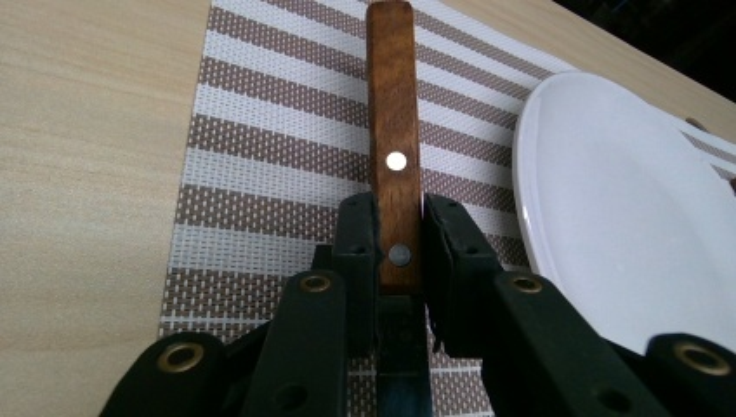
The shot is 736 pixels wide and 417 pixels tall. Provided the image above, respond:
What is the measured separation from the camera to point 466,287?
7.6 centimetres

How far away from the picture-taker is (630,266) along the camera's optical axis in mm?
172

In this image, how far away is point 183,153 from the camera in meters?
0.103

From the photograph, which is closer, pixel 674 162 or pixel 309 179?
pixel 309 179

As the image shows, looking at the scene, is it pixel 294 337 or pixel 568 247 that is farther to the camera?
pixel 568 247

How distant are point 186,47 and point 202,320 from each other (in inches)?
3.28

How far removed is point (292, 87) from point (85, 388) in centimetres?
9.9

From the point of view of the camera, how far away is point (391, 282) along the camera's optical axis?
92 millimetres

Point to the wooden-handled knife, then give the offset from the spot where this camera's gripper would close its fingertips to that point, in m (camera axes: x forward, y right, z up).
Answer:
(394,146), offset (-0.015, -0.003, 0.024)

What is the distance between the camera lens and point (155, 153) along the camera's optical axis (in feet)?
0.326

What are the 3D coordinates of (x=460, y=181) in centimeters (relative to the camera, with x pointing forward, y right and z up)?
(14.9, 3.7, 1.1)

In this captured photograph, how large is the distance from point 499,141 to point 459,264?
0.369 feet

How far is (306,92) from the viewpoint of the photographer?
131 mm

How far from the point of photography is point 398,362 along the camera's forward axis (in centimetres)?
8.5

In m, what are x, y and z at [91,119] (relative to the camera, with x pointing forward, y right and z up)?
(0.096, -0.071, 0.023)

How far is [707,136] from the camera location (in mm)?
307

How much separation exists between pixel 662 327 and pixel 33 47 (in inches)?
9.64

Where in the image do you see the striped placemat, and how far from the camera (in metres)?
(262, 157), 0.113 metres

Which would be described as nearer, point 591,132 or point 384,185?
point 384,185
